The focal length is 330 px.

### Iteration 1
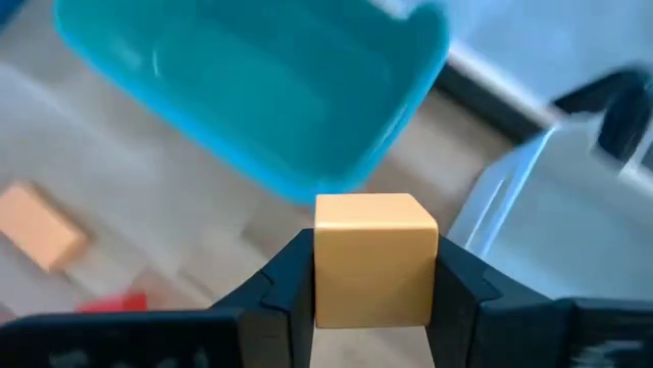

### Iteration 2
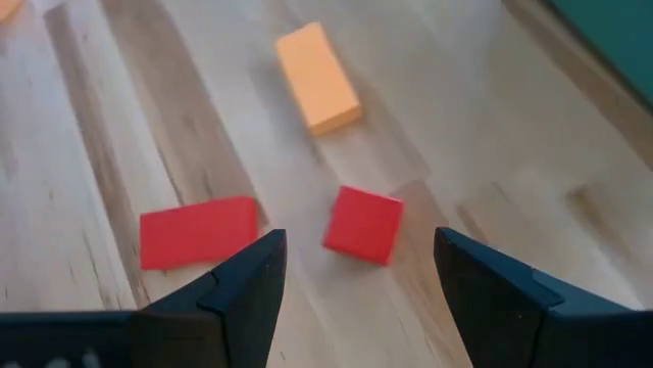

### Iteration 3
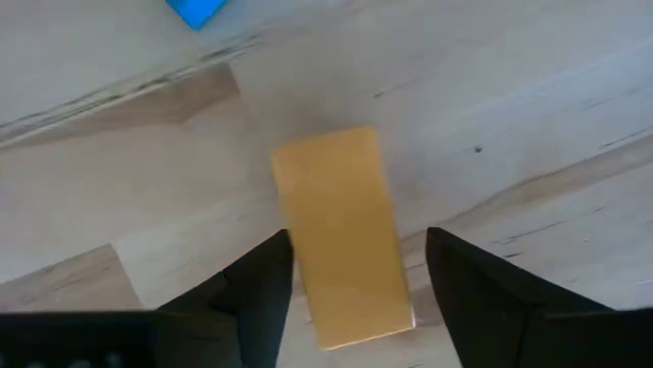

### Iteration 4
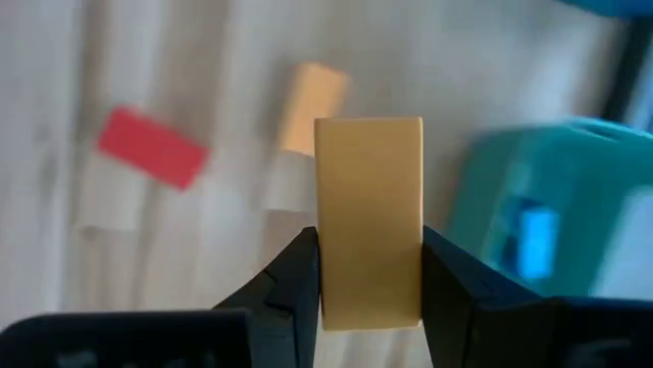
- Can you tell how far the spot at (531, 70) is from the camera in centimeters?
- 28.6 centimeters.
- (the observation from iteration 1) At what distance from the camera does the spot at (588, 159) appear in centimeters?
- 21.0 centimeters.
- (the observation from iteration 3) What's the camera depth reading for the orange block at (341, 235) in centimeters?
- 9.7 centimeters.
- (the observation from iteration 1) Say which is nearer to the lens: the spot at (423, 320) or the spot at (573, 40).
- The spot at (423, 320).
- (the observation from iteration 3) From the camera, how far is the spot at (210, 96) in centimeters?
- 11.6 centimeters.
